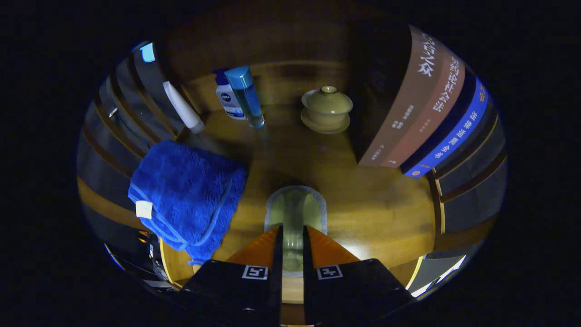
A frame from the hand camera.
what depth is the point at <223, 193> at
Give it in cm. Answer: about 16.5 cm
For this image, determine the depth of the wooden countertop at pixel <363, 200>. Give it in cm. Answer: about 18.7 cm
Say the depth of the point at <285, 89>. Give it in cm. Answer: about 25.1 cm
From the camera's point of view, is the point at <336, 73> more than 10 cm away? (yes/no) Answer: yes
